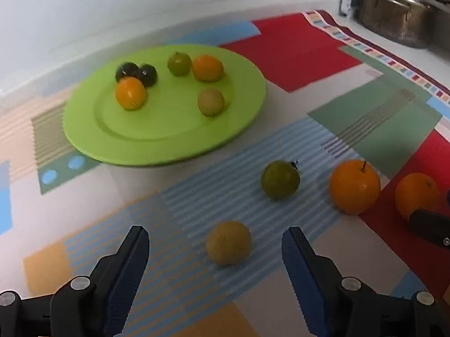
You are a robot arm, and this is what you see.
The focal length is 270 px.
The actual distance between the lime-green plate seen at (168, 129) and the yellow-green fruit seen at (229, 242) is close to 13cm.
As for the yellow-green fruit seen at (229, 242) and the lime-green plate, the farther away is the lime-green plate.
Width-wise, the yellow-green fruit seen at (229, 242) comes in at 3cm.
